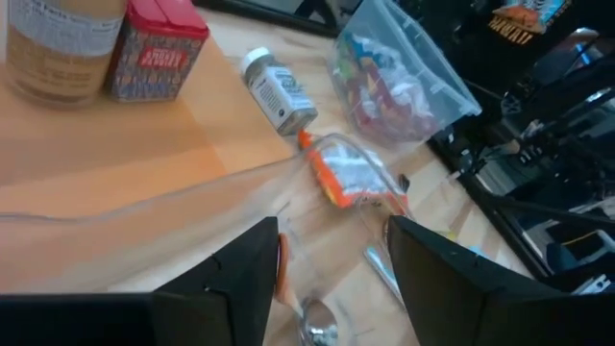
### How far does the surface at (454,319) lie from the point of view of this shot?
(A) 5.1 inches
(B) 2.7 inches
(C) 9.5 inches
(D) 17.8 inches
B

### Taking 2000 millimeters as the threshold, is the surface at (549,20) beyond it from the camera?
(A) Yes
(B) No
B

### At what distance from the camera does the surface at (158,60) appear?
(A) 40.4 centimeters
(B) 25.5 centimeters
B

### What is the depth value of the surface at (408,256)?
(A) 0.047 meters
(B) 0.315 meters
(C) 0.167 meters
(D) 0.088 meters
D

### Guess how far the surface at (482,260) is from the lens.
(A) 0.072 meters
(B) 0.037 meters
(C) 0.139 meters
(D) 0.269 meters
A

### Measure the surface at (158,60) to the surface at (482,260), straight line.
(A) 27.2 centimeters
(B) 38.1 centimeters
A

